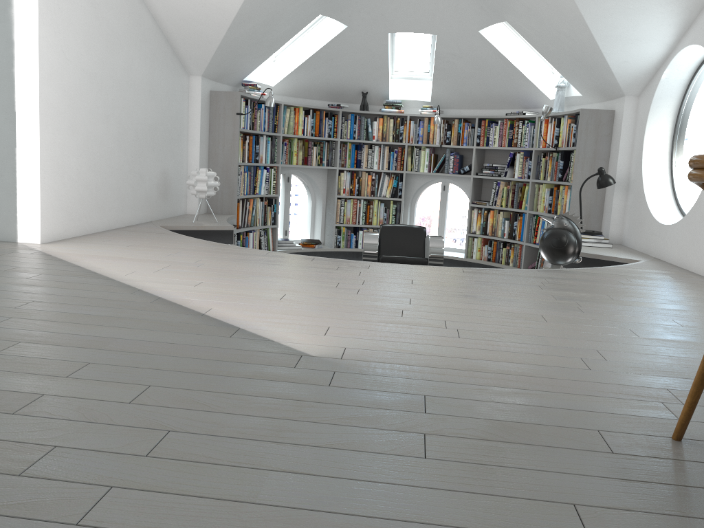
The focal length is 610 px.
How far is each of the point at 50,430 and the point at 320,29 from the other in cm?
657

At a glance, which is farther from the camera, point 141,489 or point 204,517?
point 141,489

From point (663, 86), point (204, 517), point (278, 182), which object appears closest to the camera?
point (204, 517)

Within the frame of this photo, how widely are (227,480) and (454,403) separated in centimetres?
74

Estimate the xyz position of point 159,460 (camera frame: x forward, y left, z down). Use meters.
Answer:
(1.33, 0.42, 0.47)

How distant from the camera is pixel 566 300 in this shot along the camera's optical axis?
327 cm

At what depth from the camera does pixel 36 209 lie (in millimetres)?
4069

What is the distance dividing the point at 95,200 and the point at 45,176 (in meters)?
0.67

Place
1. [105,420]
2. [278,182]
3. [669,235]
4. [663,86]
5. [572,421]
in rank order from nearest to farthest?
[105,420], [572,421], [669,235], [663,86], [278,182]

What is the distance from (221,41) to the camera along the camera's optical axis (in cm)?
582

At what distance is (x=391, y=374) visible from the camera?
1.96m

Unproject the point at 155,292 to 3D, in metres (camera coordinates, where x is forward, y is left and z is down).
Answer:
(2.90, 0.93, 0.22)

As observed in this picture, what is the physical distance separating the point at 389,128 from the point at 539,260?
106 inches

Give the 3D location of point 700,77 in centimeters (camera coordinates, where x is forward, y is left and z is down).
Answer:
(1674, -957, -463)

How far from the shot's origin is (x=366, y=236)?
244 inches

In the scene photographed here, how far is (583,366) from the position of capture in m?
2.16

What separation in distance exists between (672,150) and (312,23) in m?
4.20

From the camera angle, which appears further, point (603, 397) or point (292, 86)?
point (292, 86)

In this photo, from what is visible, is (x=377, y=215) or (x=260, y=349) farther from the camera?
(x=377, y=215)

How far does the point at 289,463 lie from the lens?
1.35 metres

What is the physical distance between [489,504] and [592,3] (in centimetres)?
461

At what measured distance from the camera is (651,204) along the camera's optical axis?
558 centimetres

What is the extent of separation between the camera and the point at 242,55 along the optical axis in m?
6.52
